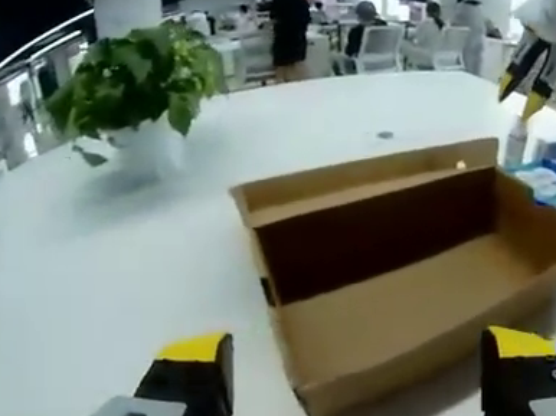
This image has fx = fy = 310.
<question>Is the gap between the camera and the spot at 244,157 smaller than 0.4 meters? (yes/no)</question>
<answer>no</answer>
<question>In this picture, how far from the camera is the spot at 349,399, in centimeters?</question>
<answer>It's 17.8 centimeters away.</answer>
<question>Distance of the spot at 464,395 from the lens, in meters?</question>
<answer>It's about 0.182 meters away.</answer>
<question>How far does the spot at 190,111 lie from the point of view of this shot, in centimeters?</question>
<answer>It's 47.2 centimeters away.</answer>
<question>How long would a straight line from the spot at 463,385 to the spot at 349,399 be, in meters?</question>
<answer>Around 0.106 meters, point to point.</answer>
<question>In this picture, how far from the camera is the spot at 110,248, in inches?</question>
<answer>It's 16.9 inches away.</answer>
